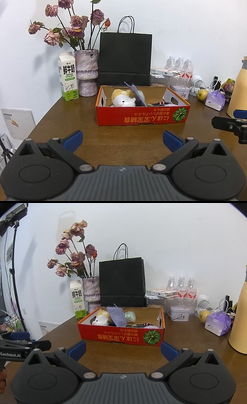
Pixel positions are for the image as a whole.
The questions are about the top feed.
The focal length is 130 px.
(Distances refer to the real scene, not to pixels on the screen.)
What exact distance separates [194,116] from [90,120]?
422mm

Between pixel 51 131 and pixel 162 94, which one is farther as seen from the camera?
pixel 162 94

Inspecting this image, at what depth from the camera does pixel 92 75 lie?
1.930 feet

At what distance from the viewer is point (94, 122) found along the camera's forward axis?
0.423m

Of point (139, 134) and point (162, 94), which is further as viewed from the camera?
point (162, 94)

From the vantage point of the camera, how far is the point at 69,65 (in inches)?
20.76

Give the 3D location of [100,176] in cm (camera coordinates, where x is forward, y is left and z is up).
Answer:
(5.2, 1.1, -3.7)

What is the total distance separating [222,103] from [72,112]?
28.61 inches

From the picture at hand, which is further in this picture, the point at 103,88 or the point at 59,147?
the point at 103,88

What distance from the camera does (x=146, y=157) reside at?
28.4 cm

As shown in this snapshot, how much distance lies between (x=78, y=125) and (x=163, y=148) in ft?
0.916

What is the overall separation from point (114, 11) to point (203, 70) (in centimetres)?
69.7

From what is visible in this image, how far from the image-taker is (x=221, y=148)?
0.068 meters

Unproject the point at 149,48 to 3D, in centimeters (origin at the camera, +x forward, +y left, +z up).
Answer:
(55.3, -12.6, 25.0)

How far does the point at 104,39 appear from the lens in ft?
1.774

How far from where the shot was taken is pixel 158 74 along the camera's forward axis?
612 mm

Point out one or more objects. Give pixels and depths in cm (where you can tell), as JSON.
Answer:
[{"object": "black paper bag", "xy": [125, 58], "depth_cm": 57.8}, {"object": "purple cloth pouch", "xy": [138, 93]}, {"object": "milk carton", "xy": [68, 77], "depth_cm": 53.9}, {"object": "red cardboard box", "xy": [140, 118], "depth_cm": 40.0}]

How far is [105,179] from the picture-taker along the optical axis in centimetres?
5.0
